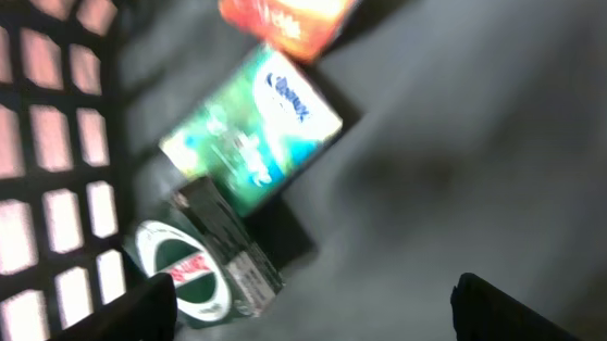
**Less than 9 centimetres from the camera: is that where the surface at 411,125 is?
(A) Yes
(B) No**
(B) No

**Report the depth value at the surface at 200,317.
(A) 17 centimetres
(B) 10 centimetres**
(A) 17 centimetres

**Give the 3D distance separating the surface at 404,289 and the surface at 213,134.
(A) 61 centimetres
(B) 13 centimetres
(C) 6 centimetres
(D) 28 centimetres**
(B) 13 centimetres

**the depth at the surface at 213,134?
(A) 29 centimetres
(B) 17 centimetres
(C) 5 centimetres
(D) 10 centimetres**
(B) 17 centimetres

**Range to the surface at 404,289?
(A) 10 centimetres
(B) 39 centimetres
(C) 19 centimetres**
(C) 19 centimetres

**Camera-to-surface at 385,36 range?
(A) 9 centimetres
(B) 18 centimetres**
(B) 18 centimetres

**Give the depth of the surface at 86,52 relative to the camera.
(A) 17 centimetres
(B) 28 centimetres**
(A) 17 centimetres

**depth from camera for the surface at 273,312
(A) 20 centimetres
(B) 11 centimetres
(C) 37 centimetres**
(A) 20 centimetres

